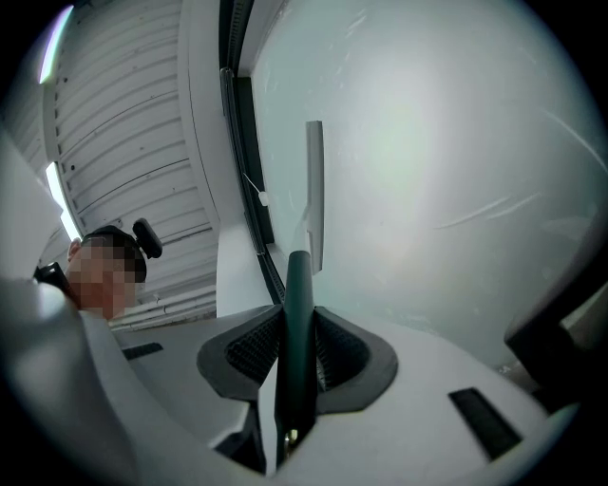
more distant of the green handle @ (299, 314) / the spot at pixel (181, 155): spot at pixel (181, 155)
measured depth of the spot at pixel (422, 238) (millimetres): 93
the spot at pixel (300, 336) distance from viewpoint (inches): 3.3
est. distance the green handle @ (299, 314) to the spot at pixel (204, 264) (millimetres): 2060
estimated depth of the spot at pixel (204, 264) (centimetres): 168.7
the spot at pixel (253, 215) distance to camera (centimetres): 59.6
